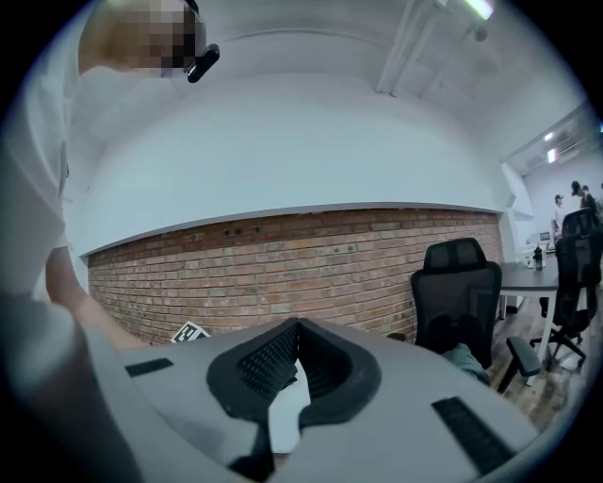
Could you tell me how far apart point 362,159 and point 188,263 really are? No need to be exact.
124 centimetres.

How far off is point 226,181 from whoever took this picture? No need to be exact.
70 centimetres.

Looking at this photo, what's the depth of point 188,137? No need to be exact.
74 centimetres.

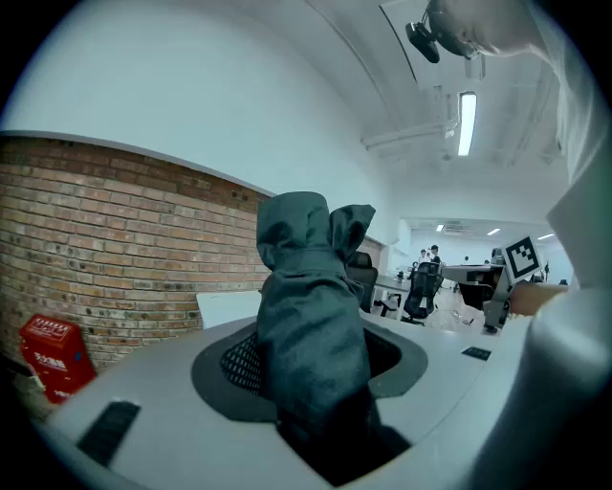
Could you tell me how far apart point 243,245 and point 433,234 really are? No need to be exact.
594 centimetres.

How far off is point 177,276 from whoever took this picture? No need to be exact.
61 centimetres.

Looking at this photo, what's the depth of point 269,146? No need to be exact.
80 centimetres.

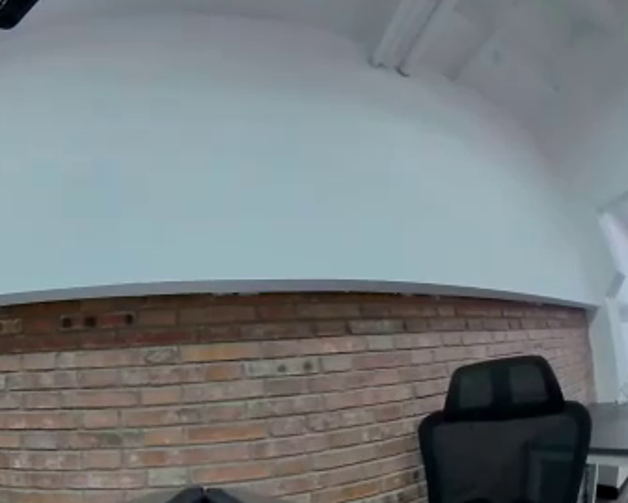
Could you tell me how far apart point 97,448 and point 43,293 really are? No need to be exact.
45 centimetres.

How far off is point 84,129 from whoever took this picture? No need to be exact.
74 centimetres.

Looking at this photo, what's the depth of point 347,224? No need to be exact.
94 centimetres.

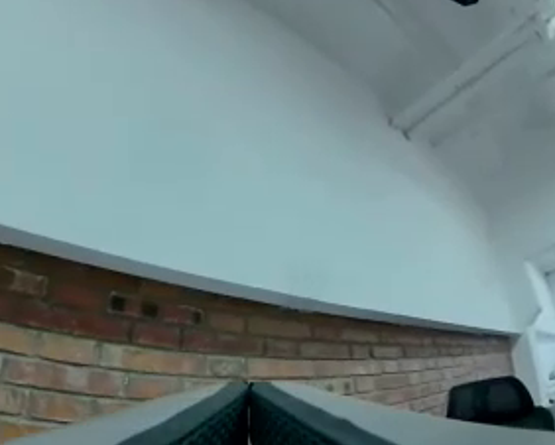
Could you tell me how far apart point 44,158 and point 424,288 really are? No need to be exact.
135 centimetres.

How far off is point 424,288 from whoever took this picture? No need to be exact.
119 centimetres.

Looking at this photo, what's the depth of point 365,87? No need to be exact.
192 centimetres.

